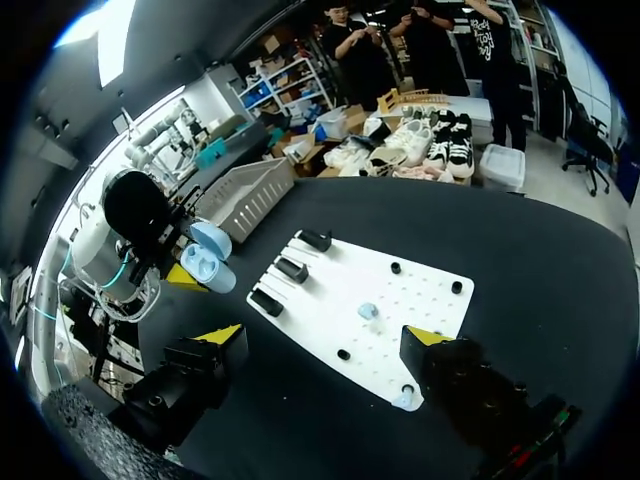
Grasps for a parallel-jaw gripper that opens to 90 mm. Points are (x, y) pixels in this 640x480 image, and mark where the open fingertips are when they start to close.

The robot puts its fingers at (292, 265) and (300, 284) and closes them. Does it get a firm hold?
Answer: No

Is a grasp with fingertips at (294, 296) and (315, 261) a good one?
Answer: Yes

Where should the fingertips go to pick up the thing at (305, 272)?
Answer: [[276, 270], [319, 278]]

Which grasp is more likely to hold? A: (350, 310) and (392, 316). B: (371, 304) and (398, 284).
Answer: A

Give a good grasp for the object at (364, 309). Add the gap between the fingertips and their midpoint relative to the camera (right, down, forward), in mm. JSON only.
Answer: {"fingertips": [[355, 325], [385, 306]], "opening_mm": 39, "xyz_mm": [51, 72, 222]}

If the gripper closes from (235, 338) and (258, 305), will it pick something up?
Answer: No

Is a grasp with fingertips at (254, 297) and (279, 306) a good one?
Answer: No

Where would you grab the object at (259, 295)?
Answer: [[262, 316], [279, 293]]

